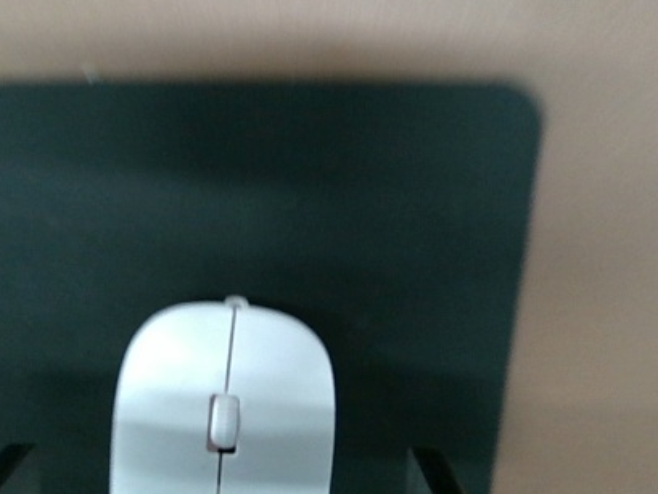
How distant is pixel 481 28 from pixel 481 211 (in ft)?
0.14

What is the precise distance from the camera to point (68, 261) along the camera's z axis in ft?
0.53

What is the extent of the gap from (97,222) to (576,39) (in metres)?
0.12

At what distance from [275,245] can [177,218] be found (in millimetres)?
26

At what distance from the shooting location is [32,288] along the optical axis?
0.16 meters

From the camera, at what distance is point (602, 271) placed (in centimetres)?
16.8

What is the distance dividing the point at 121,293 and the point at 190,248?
0.02m

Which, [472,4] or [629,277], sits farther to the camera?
[629,277]

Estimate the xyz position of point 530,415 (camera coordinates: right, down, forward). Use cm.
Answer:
(5.6, 4.7, 18.3)

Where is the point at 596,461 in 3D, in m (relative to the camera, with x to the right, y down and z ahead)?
(0.076, 0.062, 0.190)

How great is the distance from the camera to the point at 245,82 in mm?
146

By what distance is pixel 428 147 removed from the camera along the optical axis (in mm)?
154

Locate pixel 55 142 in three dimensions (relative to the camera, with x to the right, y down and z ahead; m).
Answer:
(-0.068, -0.026, 0.149)

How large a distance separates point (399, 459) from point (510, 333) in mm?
50

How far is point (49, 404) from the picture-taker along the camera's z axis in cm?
17.7

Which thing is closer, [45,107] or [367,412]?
[45,107]

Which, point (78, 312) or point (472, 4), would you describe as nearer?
point (472, 4)

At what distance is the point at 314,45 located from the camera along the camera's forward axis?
144 millimetres

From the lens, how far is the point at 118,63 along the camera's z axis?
14.3 centimetres

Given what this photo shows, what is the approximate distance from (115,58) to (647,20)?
122 millimetres

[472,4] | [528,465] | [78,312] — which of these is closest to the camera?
[472,4]

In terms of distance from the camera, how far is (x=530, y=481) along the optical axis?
192 mm

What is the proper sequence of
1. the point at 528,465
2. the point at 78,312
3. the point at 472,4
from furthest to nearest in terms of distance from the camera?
1. the point at 528,465
2. the point at 78,312
3. the point at 472,4
